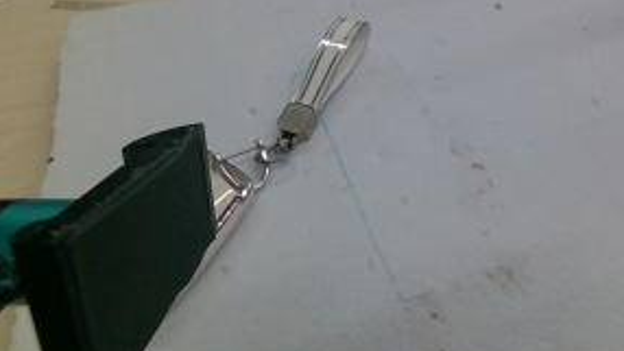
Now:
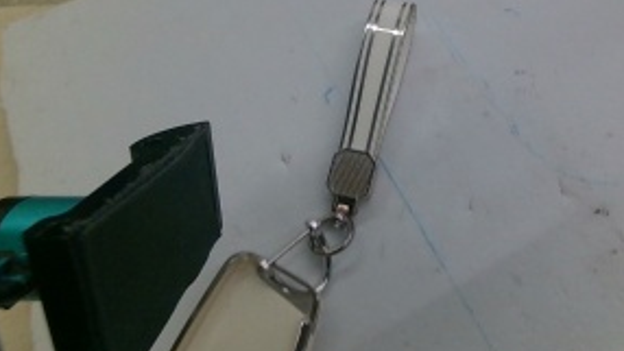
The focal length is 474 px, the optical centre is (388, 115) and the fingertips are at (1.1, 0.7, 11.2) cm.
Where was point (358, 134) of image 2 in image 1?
[307, 95]
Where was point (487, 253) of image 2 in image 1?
[385, 182]
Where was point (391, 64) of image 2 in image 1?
[340, 55]
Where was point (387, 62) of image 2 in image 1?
[337, 53]
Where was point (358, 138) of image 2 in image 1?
[306, 97]
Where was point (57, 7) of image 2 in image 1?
[114, 8]
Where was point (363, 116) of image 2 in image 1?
[313, 85]
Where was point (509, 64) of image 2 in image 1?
[432, 72]
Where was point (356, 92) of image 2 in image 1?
[311, 69]
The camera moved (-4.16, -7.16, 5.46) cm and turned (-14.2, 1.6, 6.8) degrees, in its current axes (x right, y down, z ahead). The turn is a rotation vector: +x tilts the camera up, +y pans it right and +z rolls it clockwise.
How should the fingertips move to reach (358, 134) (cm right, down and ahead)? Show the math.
Match in image 1: (307, 95)
Lens distortion: small
Without the rotation = (307, 95) rotated by (14.2, -1.6, -6.8) degrees = (281, -15)
Disparity in y = -15 - 134 = -149 px
Pixels from centre = -15 - 115 = -130 px
Depth = (focal length · move down - pixels from centre · move ahead) / disparity = (474 · (-7.16) - (-130) · 5.46) / (-149) = (-3393.84 - (-709.8)) / (-149) = -2684.04 / (-149) = 18.0 cm
Right of the camera = (x - centre x) · depth / focal length = (358 - 388) · 18.0 / 474 = -1.1 cm
Down from the camera = (y - centre y) · depth / focal length = (134 - 115) · 18.0 / 474 = 0.7 cm
Offset = (right, down, depth) - fingertips = (-1.1, 0.7, 18.0) - (1.1, 0.7, 11.2) = (-2.2, 0.0, 6.8) cm
Is that point where the fingertips would close? no
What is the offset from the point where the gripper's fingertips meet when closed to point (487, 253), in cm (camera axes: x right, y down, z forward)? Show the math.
Match in image 1: (385, 182)
Lens distortion: small
Without the rotation = (385, 182) rotated by (14.2, -1.6, -6.8) degrees = (373, 65)
Disparity in y = 65 - 253 = -188 px
Pixels from centre = 65 - 115 = -50 px
Depth = (focal length · move down - pixels from centre · move ahead) / disparity = (474 · (-7.16) - (-50) · 5.46) / (-188) = (-3393.84 - (-273)) / (-188) = -3120.84 / (-188) = 16.6 cm
Right of the camera = (x - centre x) · depth / focal length = (487 - 388) · 16.6 / 474 = 3.5 cm
Down from the camera = (y - centre y) · depth / focal length = (253 - 115) · 16.6 / 474 = 4.8 cm
Offset = (right, down, depth) - fingertips = (3.5, 4.8, 16.6) - (1.1, 0.7, 11.2) = (2.4, 4.1, 5.4) cm
Is that point where the fingertips would close? no
